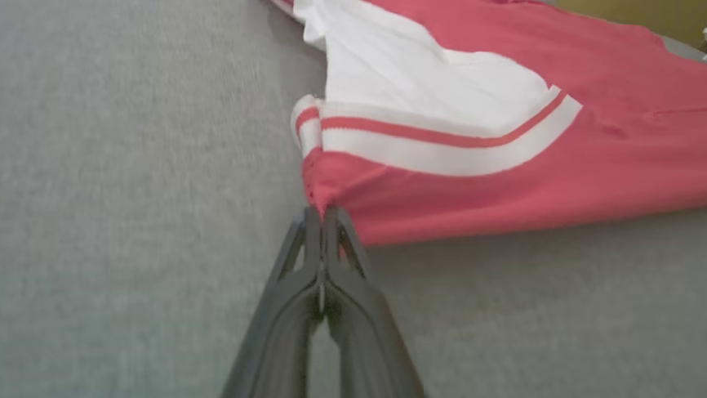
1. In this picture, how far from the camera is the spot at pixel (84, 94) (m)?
0.144 m.
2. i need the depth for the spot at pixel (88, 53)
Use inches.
6.3 in.
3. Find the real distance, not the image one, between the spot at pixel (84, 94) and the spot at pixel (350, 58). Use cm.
11.1 cm.
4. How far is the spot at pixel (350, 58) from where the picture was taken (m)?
0.178 m.
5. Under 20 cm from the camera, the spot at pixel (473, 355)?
Yes.
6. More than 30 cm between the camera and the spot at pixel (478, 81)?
No.
